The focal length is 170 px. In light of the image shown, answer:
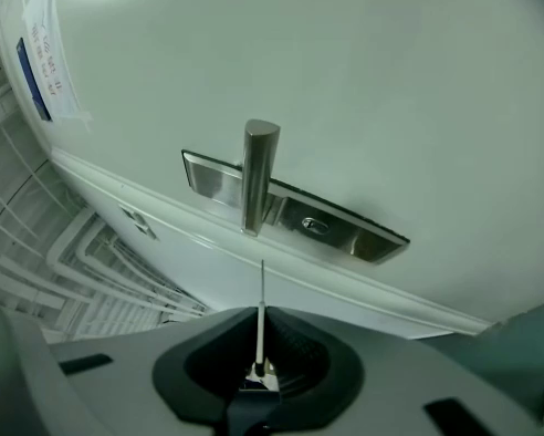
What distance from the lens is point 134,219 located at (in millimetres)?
541

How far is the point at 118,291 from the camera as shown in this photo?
129.3 centimetres

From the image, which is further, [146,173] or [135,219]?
[135,219]

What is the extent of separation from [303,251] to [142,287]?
233.5 cm

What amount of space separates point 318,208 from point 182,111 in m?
0.213

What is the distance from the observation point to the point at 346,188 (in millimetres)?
188

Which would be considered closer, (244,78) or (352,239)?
(244,78)

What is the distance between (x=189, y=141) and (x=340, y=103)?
0.190 meters

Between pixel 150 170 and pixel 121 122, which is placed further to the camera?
pixel 150 170

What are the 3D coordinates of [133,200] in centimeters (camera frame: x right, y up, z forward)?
(-38.4, 5.1, 37.7)

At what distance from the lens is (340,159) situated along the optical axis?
16.6cm

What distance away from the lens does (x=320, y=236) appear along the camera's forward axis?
0.253 m

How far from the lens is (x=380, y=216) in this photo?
19.8 centimetres

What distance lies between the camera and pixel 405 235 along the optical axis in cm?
20.3

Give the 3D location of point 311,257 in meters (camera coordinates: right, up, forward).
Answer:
(0.080, -0.079, 0.329)

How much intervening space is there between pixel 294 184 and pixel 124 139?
1.068 ft

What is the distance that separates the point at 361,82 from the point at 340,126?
0.043 m

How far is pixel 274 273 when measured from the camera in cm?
38.4

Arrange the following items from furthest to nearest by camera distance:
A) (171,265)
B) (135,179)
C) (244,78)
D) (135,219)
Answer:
(171,265) > (135,219) > (135,179) > (244,78)

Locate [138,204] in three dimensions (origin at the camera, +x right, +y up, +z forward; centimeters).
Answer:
(-36.3, 4.1, 37.8)

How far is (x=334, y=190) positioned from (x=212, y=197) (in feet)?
0.630

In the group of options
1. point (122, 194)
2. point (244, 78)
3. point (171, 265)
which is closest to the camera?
point (244, 78)

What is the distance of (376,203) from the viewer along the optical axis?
0.187m
